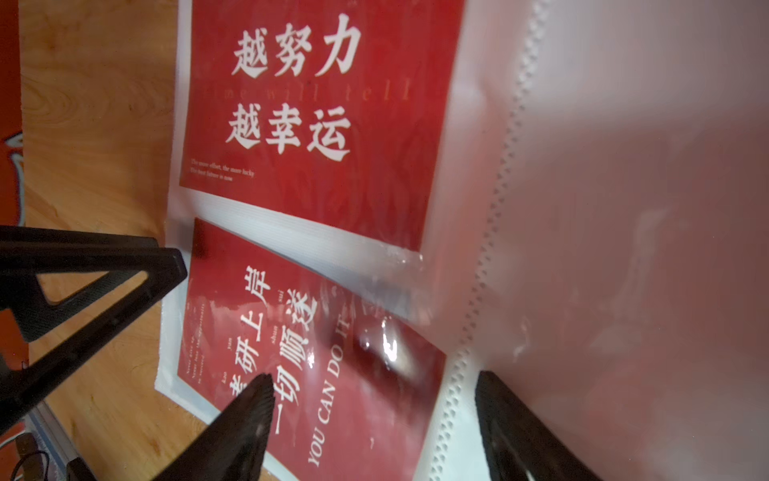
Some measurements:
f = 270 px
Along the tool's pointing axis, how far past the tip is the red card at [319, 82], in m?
It's 0.072 m.
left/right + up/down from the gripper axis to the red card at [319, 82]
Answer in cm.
Go 2.7 cm to the left and 9.1 cm up.
